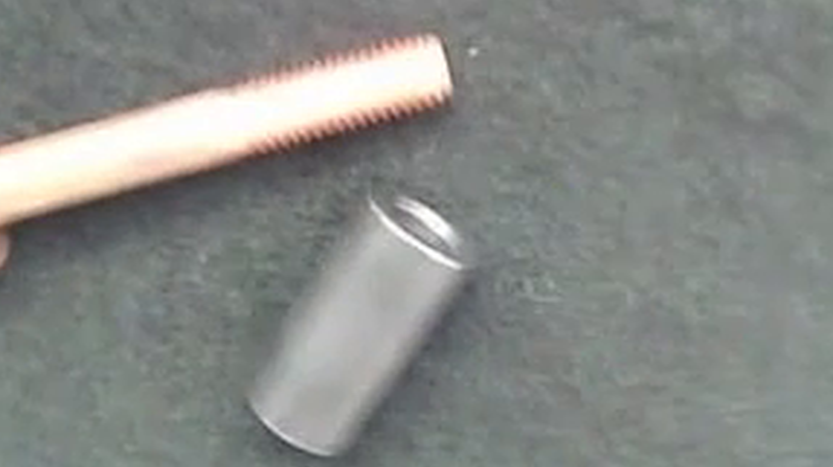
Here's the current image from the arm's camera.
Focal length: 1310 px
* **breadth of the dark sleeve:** 16 mm.
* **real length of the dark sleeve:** 37 mm.
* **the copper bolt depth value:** 167 mm.
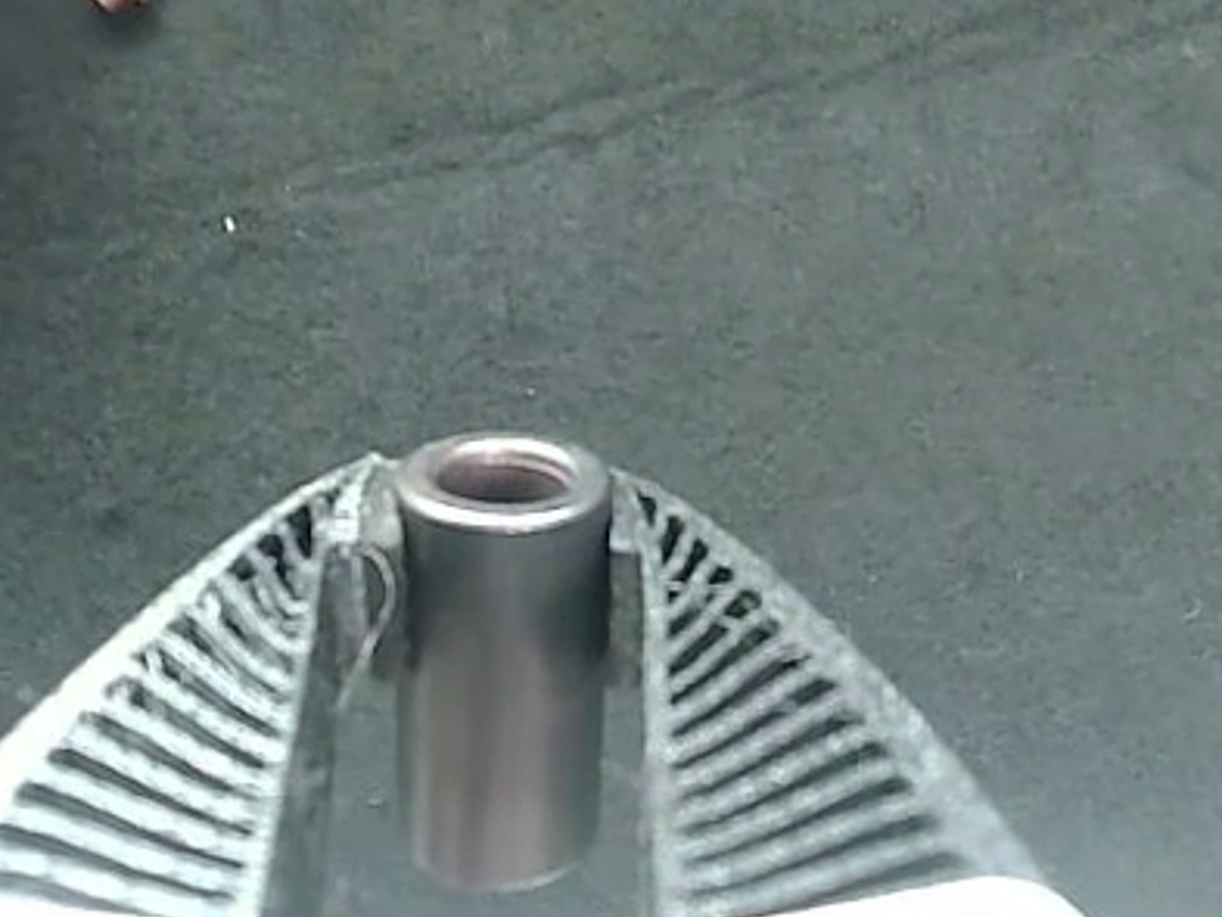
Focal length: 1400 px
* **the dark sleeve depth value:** 124 mm.
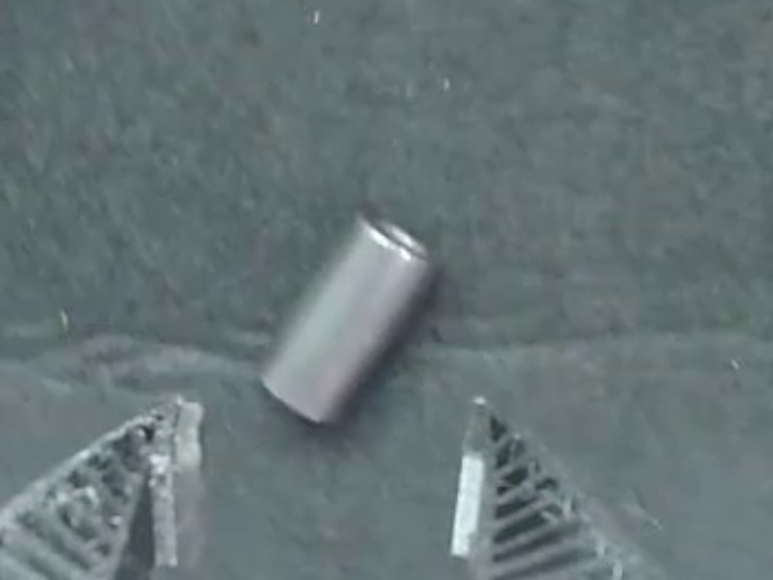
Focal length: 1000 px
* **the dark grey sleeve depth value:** 176 mm.
